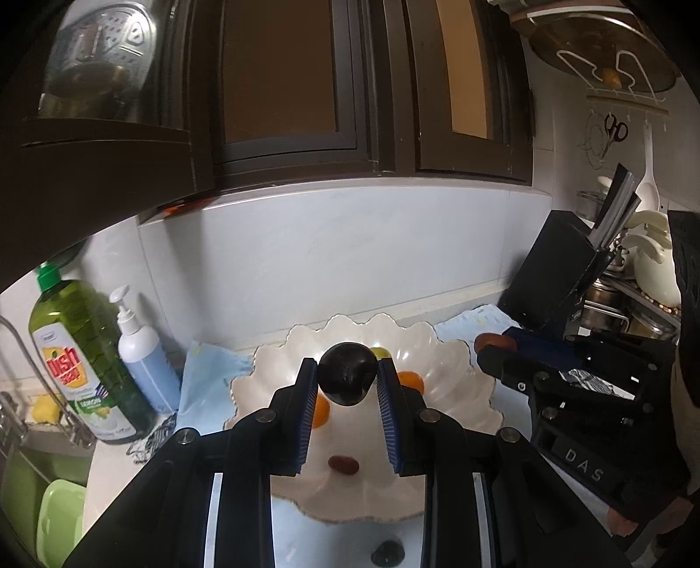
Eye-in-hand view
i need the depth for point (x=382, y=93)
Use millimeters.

360 millimeters

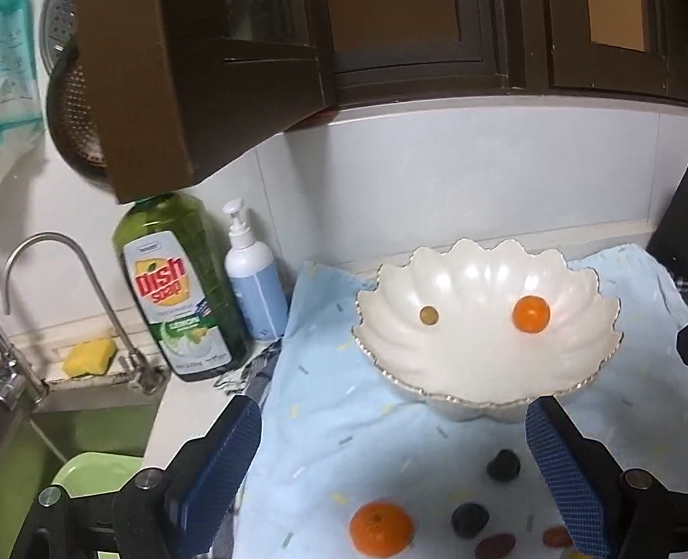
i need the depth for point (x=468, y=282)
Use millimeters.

492 millimeters

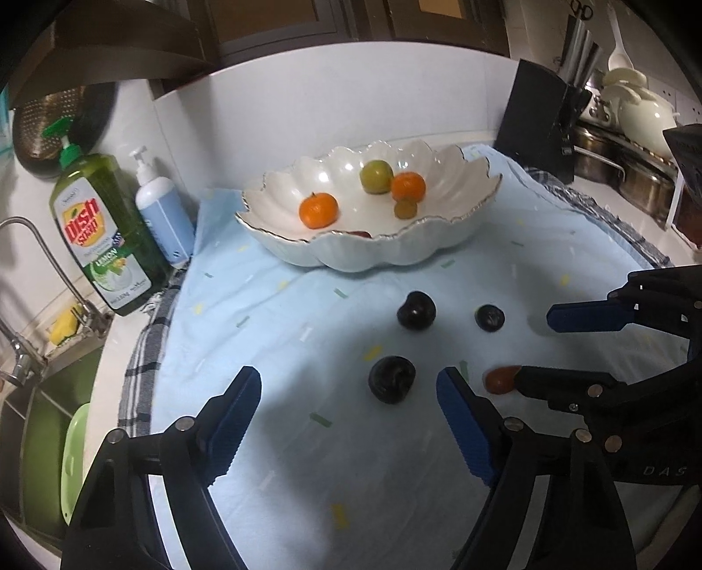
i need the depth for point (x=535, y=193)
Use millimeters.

326 millimeters

